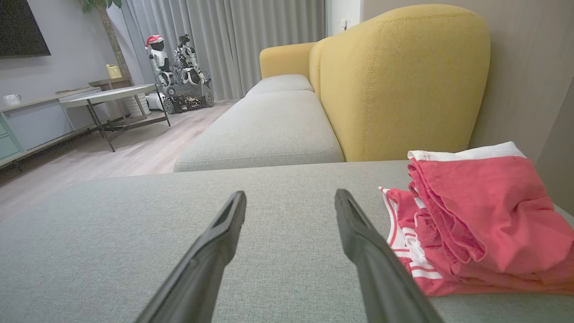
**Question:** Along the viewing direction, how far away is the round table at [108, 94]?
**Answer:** roughly 1787 millimeters

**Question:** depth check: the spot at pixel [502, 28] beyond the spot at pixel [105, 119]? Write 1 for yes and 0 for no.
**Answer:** 0

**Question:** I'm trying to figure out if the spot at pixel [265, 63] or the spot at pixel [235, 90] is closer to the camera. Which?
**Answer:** the spot at pixel [265, 63]

